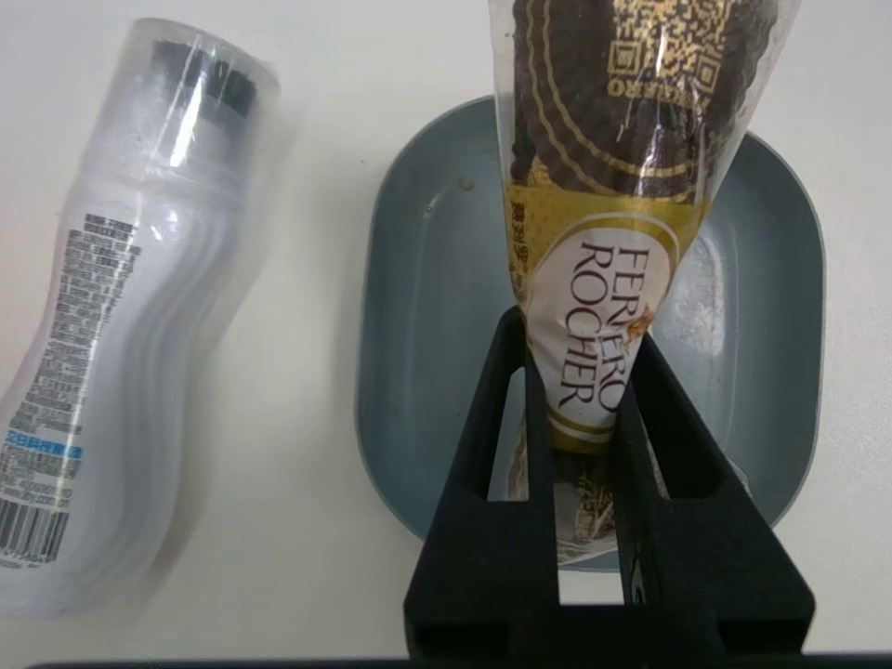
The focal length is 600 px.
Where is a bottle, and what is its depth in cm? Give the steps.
Pixel: (101, 324)
Edge pixels: (24, 616), (235, 46)
Size in pixels = sqrt((235 - 24)^2 + (616 - 46)^2) = 608 px
Physical size: about 15.5 cm
Distance = focal length * physical size / size in pixels = 600 * 15.5 / 608 = 15.3 cm
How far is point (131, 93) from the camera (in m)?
0.155
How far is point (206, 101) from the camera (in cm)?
15.8
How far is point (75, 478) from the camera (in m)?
0.147
